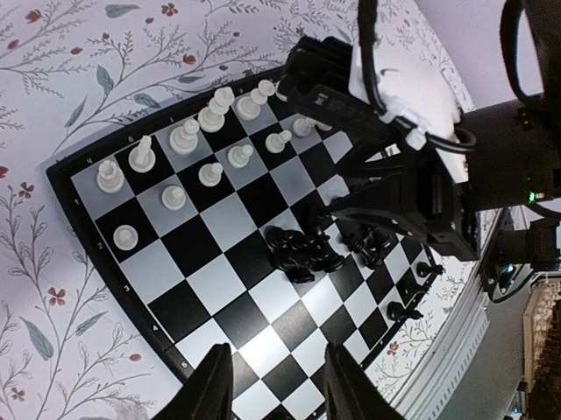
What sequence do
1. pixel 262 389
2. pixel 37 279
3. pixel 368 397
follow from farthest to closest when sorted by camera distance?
1. pixel 262 389
2. pixel 37 279
3. pixel 368 397

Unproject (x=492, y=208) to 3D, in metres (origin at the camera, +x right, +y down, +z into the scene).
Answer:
(0.112, 0.002, 0.130)

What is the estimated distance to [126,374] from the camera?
16.9cm

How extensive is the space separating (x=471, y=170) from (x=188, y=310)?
0.186 metres

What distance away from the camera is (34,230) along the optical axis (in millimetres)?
154

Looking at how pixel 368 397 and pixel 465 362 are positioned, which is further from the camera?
pixel 465 362

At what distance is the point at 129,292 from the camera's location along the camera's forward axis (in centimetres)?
16.7

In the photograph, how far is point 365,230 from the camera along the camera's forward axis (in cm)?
26.6

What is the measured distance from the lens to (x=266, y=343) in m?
0.205

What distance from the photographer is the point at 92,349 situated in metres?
0.161

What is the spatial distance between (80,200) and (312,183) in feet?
0.573

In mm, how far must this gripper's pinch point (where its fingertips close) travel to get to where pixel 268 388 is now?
138

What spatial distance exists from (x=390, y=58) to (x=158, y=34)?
0.661 ft

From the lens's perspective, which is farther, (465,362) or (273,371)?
(465,362)

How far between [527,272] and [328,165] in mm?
630

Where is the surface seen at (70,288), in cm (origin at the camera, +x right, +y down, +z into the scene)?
(-13.9, 5.5, 16.2)

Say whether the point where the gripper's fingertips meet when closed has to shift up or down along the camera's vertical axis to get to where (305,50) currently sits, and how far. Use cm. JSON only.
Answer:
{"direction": "up", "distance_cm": 10.9}

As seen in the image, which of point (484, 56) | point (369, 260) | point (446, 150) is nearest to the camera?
point (446, 150)

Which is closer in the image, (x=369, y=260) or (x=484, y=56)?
(x=369, y=260)

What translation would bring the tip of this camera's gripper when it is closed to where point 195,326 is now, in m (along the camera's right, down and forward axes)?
(-0.055, 0.029, 0.090)

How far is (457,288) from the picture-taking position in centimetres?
36.5

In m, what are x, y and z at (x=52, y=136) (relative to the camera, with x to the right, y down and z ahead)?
(-0.160, -0.049, 0.166)

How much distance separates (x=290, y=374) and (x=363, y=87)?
0.210m

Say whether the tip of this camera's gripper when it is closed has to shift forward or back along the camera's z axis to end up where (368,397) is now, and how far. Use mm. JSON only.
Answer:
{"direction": "back", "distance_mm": 33}

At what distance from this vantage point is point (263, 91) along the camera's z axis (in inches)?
7.46

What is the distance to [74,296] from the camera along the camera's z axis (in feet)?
0.532

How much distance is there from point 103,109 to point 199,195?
9.9 centimetres
